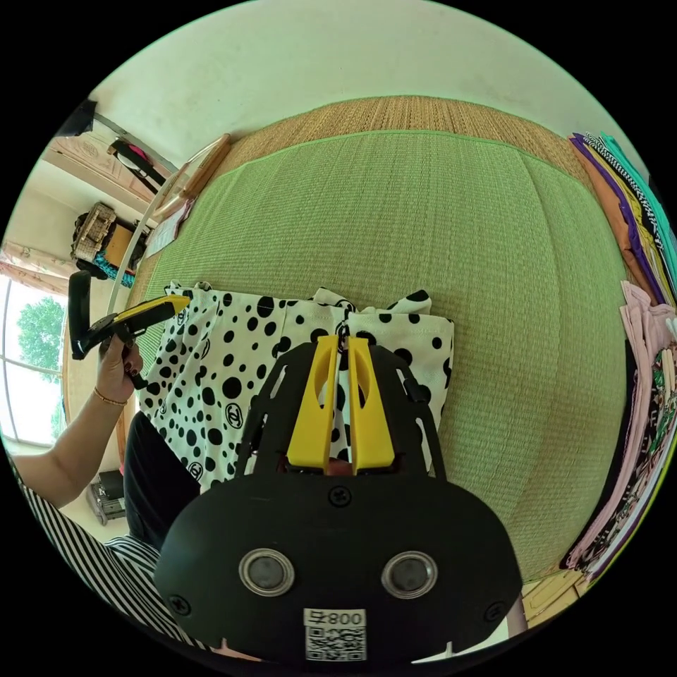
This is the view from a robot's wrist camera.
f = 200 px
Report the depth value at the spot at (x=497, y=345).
about 15.2cm
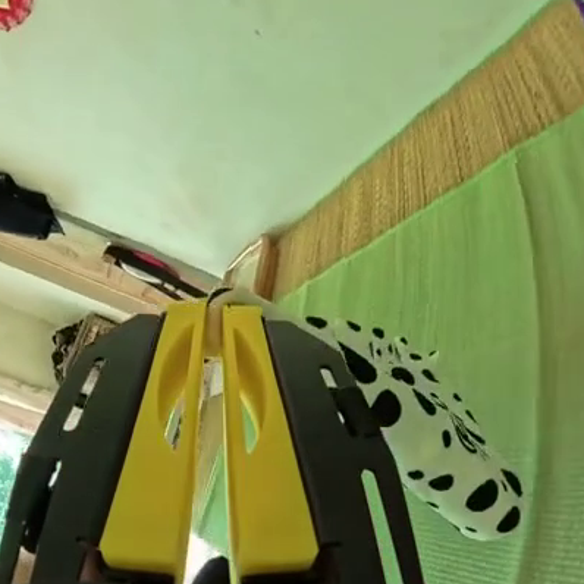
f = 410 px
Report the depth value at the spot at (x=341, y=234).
about 100.6cm
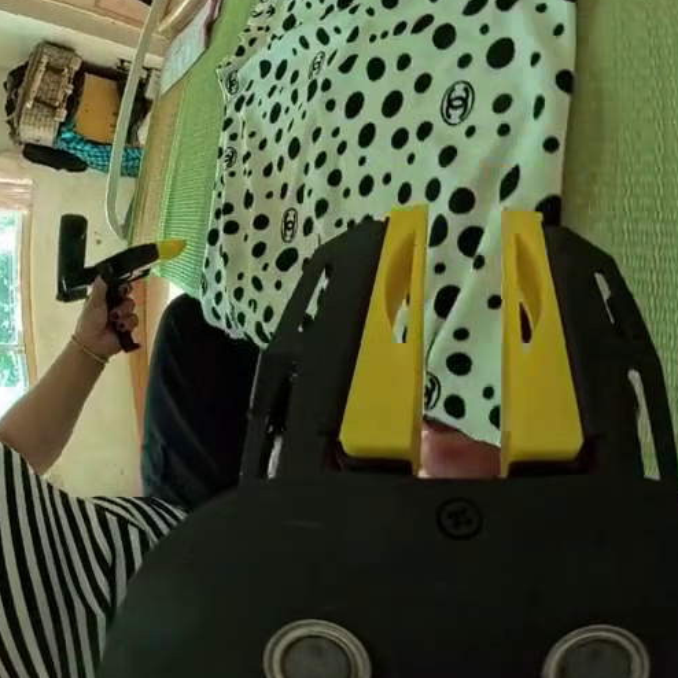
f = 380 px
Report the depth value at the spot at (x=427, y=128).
about 25.1cm
